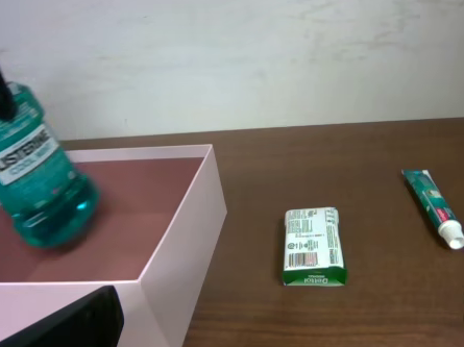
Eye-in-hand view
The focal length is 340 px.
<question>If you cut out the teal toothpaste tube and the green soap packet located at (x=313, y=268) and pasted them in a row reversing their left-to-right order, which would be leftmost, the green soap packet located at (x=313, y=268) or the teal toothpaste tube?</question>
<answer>the teal toothpaste tube</answer>
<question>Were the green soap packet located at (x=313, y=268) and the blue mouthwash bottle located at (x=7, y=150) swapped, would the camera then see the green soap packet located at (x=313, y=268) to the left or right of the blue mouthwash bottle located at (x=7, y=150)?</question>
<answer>left</answer>
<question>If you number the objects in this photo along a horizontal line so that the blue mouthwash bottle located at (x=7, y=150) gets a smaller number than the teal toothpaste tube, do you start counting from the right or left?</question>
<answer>left</answer>
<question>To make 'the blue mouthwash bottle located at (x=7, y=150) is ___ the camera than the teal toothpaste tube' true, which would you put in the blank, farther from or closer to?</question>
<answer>closer to</answer>
